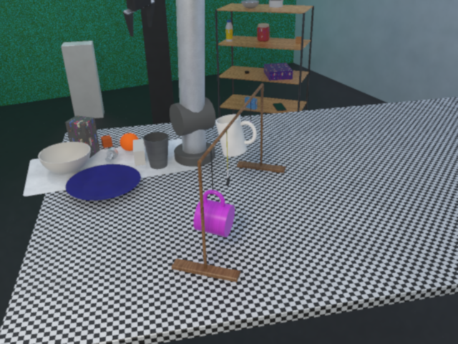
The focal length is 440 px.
Quick one: depth of the spot at x=106, y=339?
Answer: 87 cm
Guess how far the spot at x=252, y=165 is from the lens.
Answer: 147 cm
Range to the cup at x=157, y=149?
Answer: 144 cm
Need depth of the box at x=84, y=132 from the camera.
Answer: 153 cm
